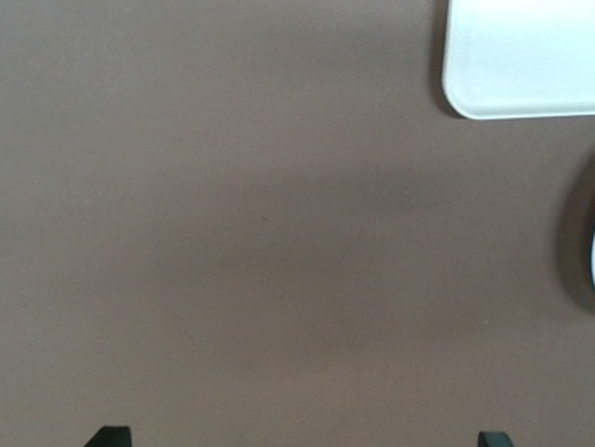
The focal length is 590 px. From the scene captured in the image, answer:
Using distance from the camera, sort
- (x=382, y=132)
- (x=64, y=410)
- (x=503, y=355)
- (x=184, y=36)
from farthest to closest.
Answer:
(x=503, y=355) → (x=64, y=410) → (x=382, y=132) → (x=184, y=36)

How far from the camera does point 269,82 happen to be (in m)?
0.418

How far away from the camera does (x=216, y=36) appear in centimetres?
40.0

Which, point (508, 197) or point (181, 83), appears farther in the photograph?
point (508, 197)

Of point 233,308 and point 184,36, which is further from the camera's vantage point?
point 233,308

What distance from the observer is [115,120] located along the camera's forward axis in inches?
16.00

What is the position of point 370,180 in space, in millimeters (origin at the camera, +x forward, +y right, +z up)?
(462, 58, 34)

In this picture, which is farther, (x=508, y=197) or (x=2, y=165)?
(x=508, y=197)

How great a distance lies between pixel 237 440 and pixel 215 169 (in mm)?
253

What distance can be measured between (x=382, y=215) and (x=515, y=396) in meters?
0.268

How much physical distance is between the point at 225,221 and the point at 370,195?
11.6 cm

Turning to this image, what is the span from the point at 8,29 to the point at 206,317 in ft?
0.797

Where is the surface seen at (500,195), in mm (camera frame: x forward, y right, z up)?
(494, 175, 24)

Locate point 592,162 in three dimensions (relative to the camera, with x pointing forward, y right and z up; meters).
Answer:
(0.502, 0.262, 0.055)

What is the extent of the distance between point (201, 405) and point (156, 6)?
12.56 inches

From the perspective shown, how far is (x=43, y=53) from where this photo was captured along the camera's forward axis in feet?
1.256

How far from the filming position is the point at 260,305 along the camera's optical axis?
1.585 ft

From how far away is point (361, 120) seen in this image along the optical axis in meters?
0.442

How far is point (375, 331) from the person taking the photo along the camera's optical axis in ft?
1.696

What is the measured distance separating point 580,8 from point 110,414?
49.9cm

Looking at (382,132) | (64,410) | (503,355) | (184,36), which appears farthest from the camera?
(503,355)

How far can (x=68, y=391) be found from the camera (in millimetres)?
474

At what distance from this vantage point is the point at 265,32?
0.406 metres
